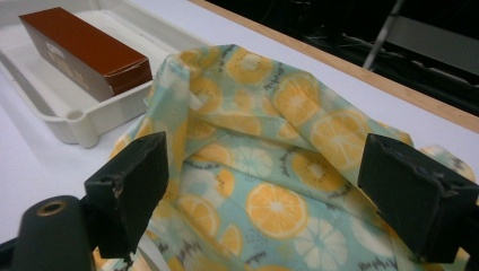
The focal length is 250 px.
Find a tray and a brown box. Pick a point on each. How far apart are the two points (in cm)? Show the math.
Tray: pixel (78, 117), depth ≈ 21.6 cm
Brown box: pixel (106, 68), depth ≈ 23.0 cm
Difference in the image plane ≈ 5.1 cm
Depth difference = 23.0 − 21.6 = 1.4 cm
Straight-line distance = √(difference in the image plane² + depth difference²) = √(5.1² + 1.4²) = 5.3 cm
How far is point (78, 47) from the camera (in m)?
0.252
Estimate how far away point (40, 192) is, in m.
0.199
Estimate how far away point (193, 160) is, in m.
0.234
